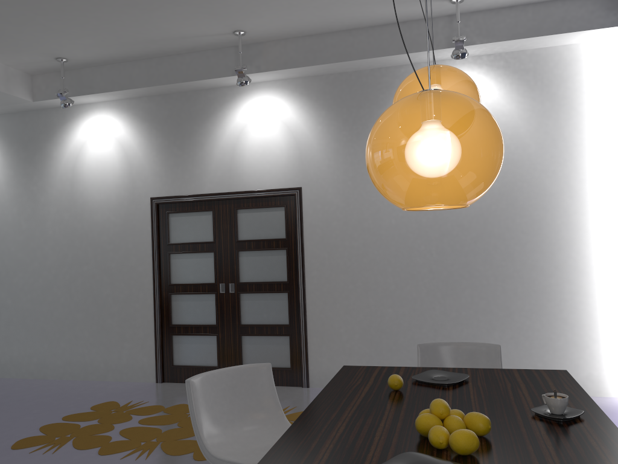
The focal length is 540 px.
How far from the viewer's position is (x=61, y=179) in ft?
20.7

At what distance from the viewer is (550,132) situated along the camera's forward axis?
16.2 ft

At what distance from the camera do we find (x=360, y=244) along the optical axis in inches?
211

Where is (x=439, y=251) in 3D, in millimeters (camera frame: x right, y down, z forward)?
(1263, 190, 5173)

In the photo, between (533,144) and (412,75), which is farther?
(533,144)

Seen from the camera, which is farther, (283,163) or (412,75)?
(283,163)

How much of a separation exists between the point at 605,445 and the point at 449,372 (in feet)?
3.22

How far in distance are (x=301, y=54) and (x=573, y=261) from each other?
10.5ft

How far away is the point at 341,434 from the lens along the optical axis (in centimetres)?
186

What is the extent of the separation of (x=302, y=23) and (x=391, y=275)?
2531 millimetres

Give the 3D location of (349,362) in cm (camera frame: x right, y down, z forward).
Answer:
(40, 131, 538)

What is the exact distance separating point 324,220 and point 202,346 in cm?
194

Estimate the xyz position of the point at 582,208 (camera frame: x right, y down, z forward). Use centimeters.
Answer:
(248, -21, 485)

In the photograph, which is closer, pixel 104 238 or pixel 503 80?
pixel 503 80

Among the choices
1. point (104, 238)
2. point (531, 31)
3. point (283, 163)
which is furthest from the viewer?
point (104, 238)

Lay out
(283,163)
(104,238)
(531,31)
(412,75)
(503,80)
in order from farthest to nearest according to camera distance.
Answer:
(104,238) > (283,163) > (503,80) > (531,31) > (412,75)

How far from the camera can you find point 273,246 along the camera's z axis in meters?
5.63

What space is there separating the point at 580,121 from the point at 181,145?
13.2ft

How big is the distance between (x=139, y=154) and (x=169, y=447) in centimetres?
336

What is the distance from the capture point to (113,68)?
580cm

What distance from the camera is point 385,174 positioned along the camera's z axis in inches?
52.8

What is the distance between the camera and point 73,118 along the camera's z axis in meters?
6.28

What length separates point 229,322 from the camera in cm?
575
